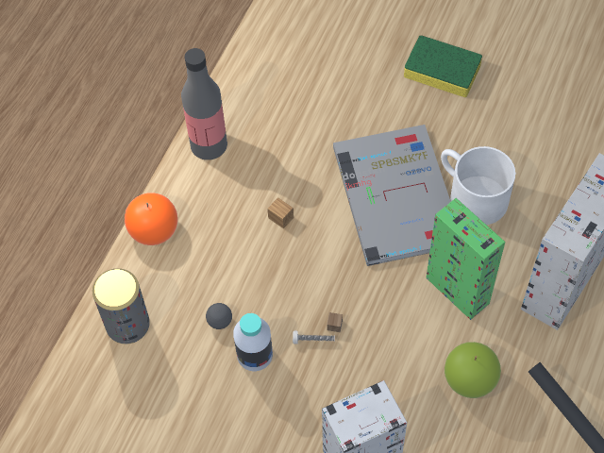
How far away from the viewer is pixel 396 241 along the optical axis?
72.65 inches

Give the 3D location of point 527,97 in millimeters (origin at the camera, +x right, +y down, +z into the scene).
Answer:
(370, -212, 1990)

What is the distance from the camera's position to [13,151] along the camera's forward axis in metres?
2.876

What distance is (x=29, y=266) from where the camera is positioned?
2.721m

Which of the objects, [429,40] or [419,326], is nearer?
[419,326]

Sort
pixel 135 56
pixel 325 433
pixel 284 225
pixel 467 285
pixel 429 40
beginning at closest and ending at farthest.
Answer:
pixel 325 433, pixel 467 285, pixel 284 225, pixel 429 40, pixel 135 56

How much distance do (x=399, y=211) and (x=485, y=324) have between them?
0.222 metres

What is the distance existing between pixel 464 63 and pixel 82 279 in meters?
1.110

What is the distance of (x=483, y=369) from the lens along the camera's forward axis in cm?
167.8

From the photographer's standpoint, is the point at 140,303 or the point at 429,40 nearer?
the point at 140,303

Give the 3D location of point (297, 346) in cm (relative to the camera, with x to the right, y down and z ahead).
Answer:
(-0.6, 17.7, 177.8)

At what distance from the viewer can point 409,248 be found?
1.838 meters

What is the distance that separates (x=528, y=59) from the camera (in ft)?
6.656

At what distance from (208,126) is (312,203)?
203mm

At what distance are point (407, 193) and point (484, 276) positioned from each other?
0.825 ft

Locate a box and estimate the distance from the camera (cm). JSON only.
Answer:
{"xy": [569, 251], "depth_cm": 160.1}

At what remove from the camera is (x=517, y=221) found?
6.151ft

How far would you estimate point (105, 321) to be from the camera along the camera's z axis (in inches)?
68.17
